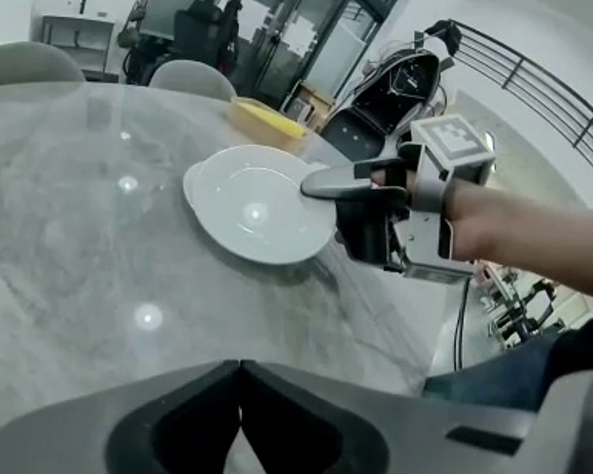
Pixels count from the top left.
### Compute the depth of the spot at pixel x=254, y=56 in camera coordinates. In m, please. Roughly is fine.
about 3.04 metres

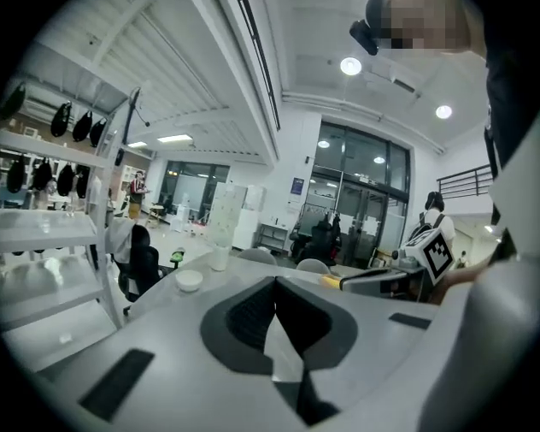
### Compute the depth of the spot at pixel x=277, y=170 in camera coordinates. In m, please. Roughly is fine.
about 3.72 metres

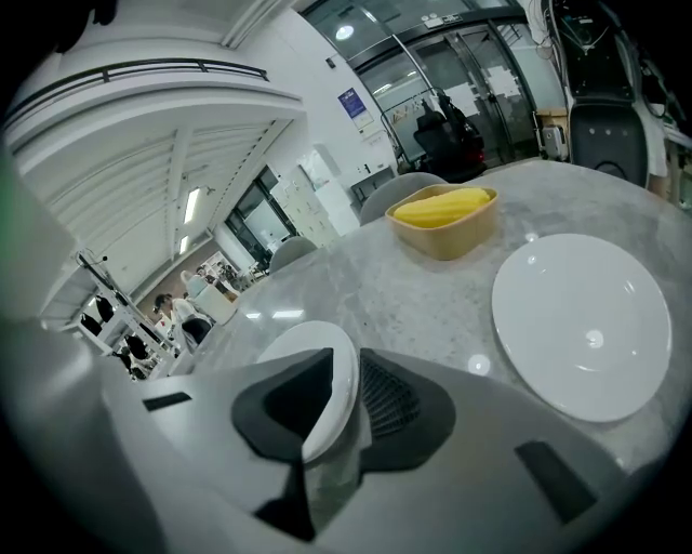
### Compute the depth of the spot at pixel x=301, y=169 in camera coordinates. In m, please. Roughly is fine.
about 2.70 metres

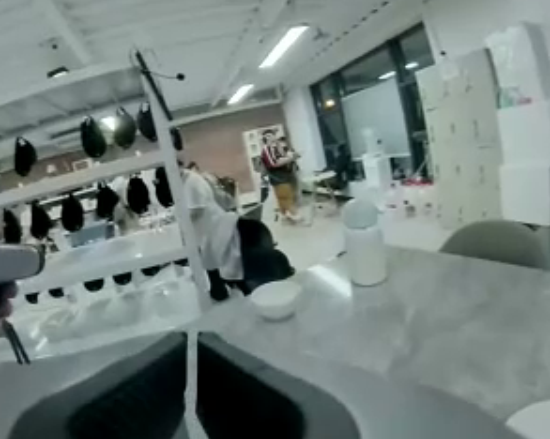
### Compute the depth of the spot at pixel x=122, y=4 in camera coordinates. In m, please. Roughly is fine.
about 1.87 metres

